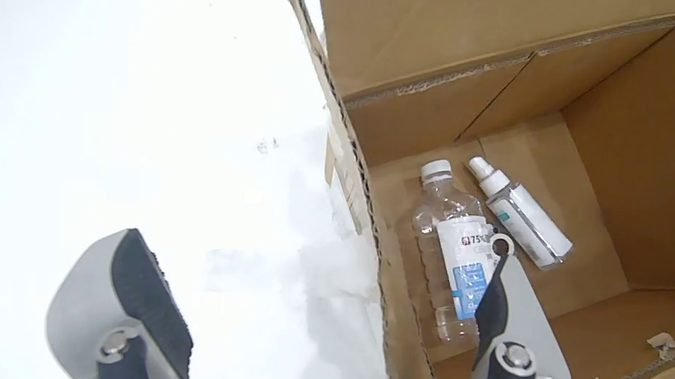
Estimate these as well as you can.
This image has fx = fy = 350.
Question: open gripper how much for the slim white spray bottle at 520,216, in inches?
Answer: 1.6in

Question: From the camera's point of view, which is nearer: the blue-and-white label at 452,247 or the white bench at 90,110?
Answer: The blue-and-white label

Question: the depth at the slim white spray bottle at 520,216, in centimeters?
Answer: 34.7cm

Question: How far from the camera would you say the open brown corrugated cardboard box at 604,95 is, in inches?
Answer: 13.4in

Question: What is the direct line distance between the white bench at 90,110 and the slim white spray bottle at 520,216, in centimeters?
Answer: 48.8cm

